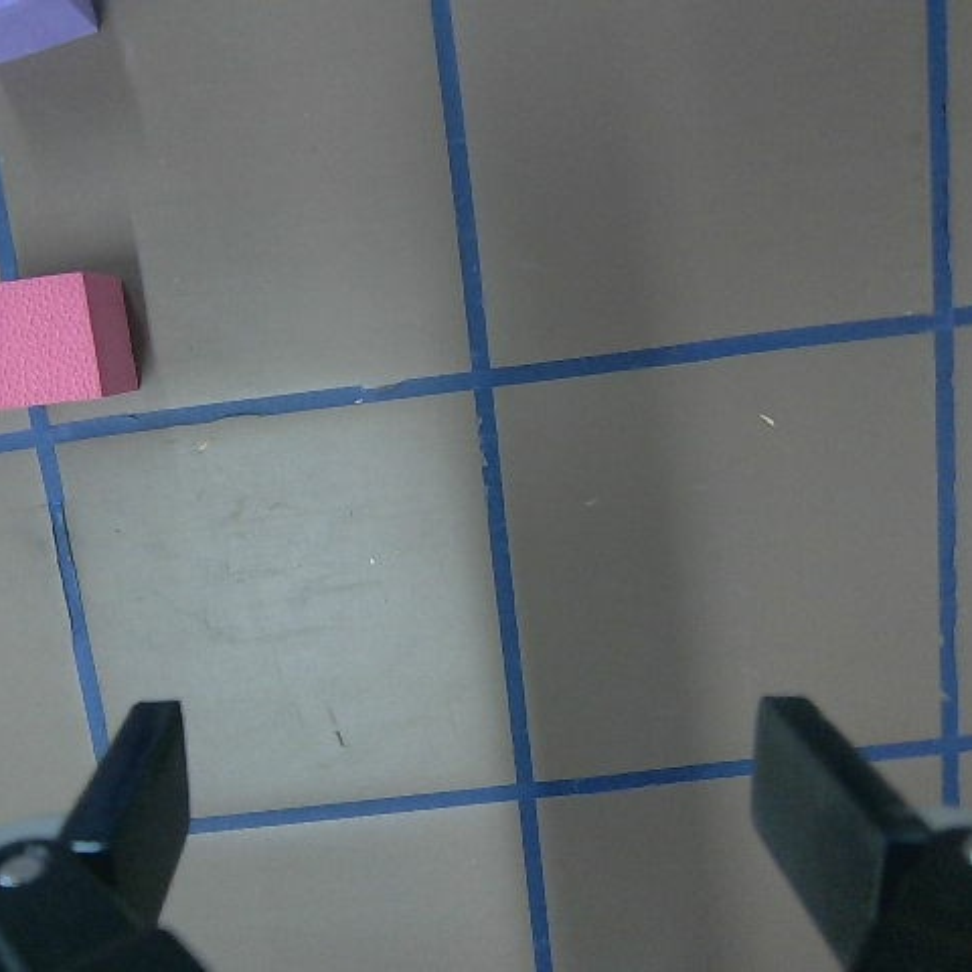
Operator: If this photo were rotated a quarter turn clockwise, which part would the pinkish-red block at pixel column 49, row 343 end up in, top or bottom?
A. bottom
B. top
Robot: B
Operator: In a 1x2 grid whose cells are indexed by decreasing x, which cell contains the pinkish-red block at pixel column 49, row 343, column 0 or column 1?
A. column 1
B. column 0
Robot: A
Operator: If a loop walks image rows from top to bottom, which of the pinkish-red block at pixel column 49, row 343 or the purple block at pixel column 1, row 31 does it hit first?
A. the purple block
B. the pinkish-red block
Robot: A
